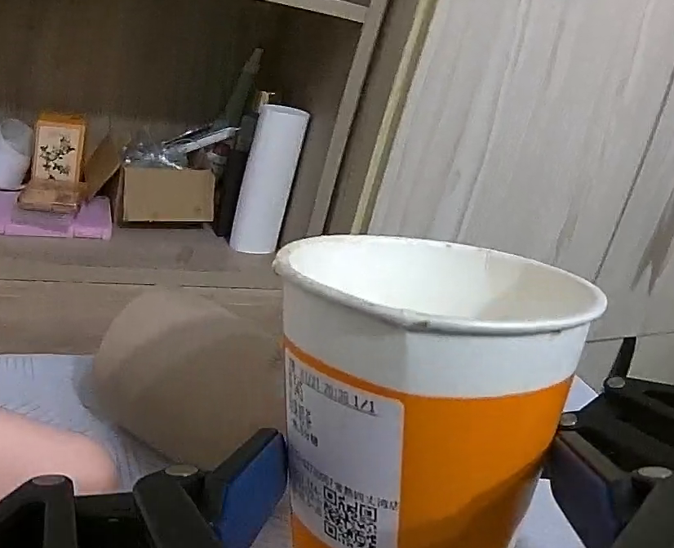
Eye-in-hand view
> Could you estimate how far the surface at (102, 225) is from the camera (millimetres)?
672mm
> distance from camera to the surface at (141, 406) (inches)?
10in
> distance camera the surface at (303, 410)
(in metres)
0.12m
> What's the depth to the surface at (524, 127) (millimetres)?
643mm
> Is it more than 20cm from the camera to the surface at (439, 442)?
no
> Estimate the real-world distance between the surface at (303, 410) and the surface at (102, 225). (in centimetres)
62cm
